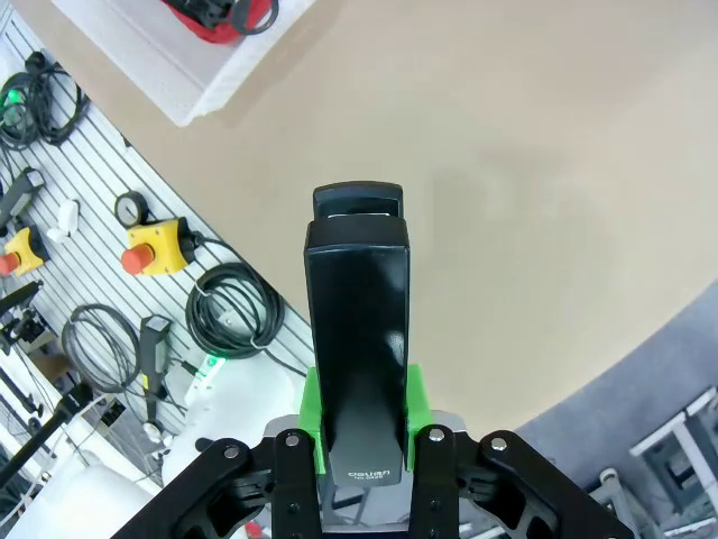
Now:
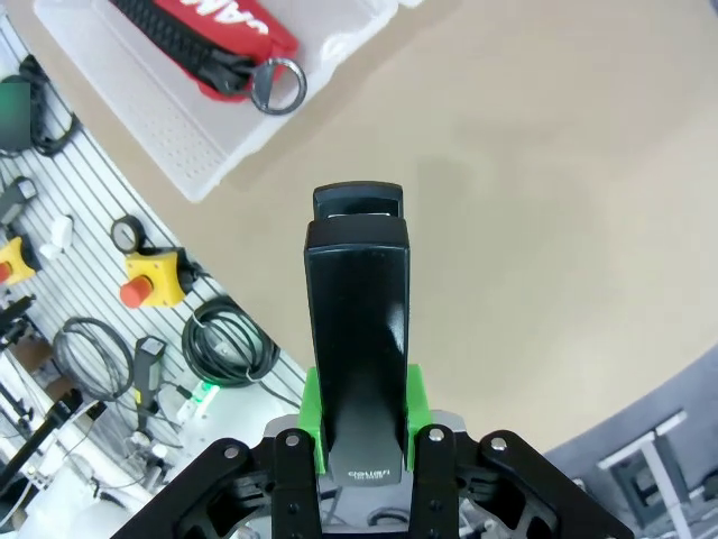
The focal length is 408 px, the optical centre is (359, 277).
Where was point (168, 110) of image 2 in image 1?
[162, 61]
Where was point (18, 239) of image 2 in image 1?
[26, 230]
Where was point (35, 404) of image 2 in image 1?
[44, 400]
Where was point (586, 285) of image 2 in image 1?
[582, 193]
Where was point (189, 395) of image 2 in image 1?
[194, 371]
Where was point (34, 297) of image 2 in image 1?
[41, 283]
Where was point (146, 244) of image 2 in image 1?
[149, 218]
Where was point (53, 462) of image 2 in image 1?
[61, 460]
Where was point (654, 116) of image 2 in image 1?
[618, 19]
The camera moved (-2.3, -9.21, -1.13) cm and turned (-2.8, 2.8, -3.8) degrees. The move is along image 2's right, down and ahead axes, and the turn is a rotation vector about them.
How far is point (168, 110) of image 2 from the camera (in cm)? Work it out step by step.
In image 1: (162, 61)
Lens distortion: too large to triangulate
Depth ≈ 32.6 cm
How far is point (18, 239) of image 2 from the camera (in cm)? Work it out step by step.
In image 1: (26, 230)
Lens distortion: too large to triangulate
Depth ≈ 56.5 cm
